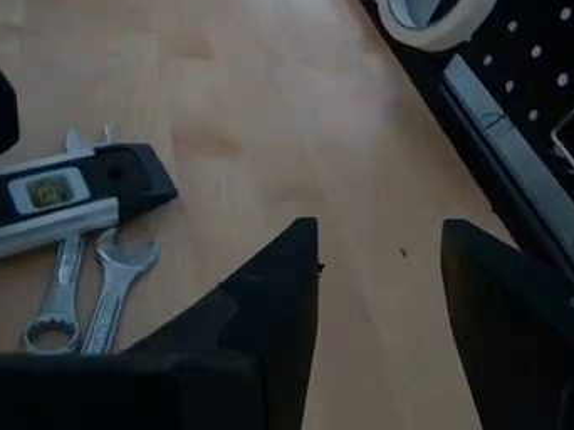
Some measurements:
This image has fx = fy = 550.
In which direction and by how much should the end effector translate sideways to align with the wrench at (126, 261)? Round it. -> left by 11 cm
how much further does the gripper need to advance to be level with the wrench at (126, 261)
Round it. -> about 13 cm
